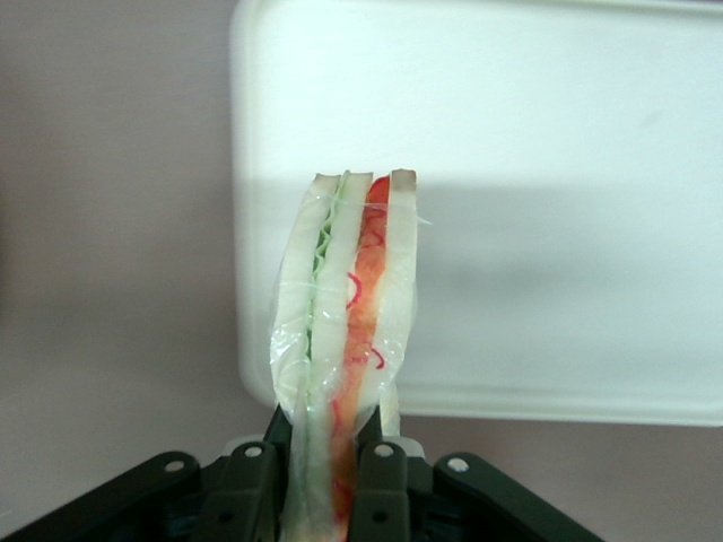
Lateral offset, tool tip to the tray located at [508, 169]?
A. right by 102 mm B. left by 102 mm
A
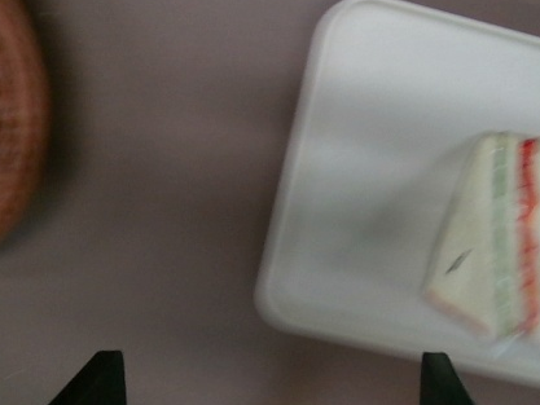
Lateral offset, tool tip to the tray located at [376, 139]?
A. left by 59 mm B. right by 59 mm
B
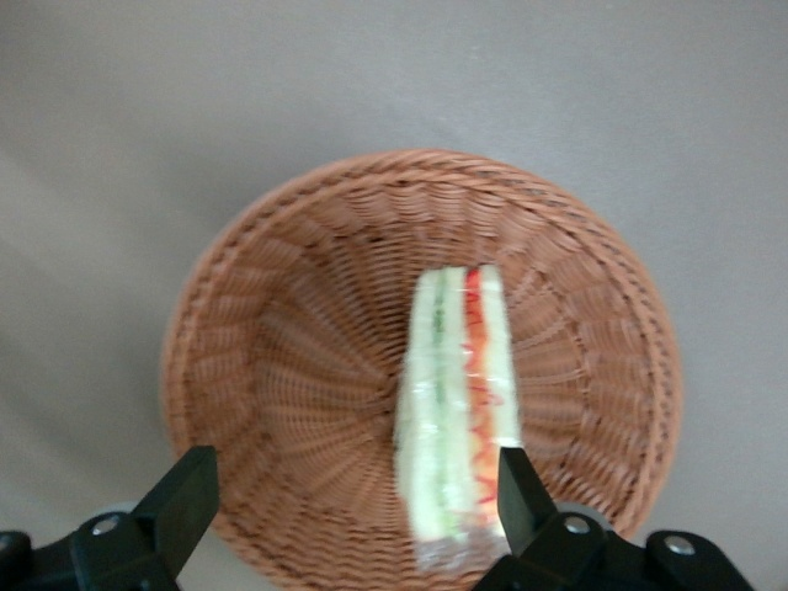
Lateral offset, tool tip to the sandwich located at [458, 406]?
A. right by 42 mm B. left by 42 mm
A
